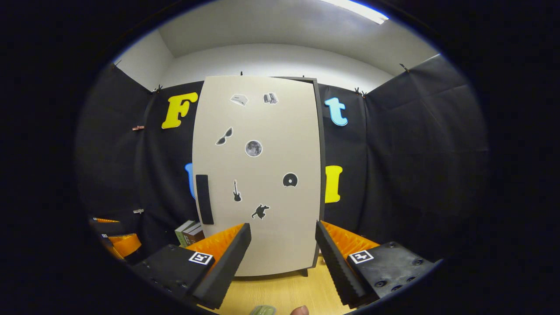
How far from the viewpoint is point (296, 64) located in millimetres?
1154

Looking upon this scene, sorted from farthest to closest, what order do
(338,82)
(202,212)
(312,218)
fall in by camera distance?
(338,82), (312,218), (202,212)

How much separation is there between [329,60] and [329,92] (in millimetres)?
751

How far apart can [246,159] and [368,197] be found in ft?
3.878

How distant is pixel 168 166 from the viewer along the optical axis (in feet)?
2.427

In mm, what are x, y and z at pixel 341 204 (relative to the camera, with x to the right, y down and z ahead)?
(522, 423, 1065)

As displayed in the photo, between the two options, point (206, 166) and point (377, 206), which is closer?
point (206, 166)

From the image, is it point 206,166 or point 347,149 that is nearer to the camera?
point 206,166

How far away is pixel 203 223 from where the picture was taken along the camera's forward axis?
1.102 ft

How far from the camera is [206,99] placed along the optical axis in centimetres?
34.2

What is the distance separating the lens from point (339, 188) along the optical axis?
105.5 cm

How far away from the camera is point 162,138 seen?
2.400 ft

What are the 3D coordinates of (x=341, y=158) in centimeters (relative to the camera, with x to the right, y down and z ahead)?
(48.6, -2.0, 105.8)

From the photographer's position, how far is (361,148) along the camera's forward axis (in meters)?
1.103

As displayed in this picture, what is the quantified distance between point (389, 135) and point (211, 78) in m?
1.177

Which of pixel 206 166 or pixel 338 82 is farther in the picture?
pixel 338 82

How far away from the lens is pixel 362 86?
1226 mm

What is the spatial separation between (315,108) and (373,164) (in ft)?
3.148

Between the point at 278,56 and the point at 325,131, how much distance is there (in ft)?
3.566

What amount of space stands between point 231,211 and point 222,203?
0.122ft

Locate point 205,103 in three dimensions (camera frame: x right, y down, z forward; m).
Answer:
(-0.221, -0.192, 0.341)

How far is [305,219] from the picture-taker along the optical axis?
40.9 centimetres

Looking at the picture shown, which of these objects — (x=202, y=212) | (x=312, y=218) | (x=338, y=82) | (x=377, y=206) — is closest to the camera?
(x=202, y=212)
